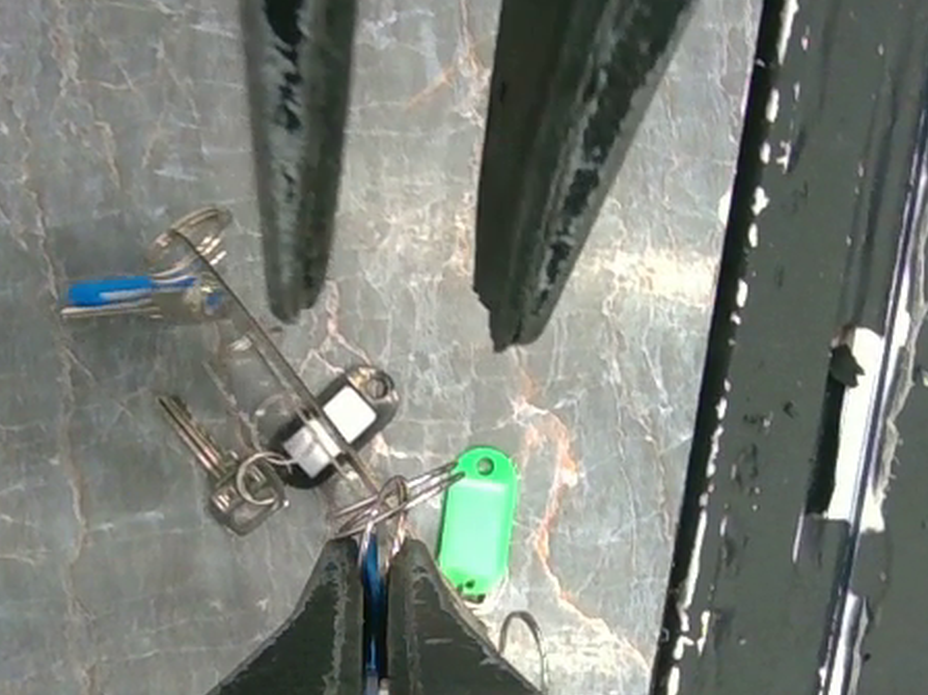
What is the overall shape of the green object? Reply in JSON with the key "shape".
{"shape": "rounded rectangle"}

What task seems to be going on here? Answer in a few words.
Picking up keys

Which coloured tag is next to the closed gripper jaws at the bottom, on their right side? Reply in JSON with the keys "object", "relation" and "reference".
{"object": "green tag", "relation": "next to", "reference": "closed gripper jaws"}

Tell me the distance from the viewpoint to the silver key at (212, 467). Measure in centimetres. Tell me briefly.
The camera sees the silver key at (212, 467) at a depth of 29.0 cm.

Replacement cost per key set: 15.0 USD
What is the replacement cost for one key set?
The replacement cost for one key set is 15.0 USD.

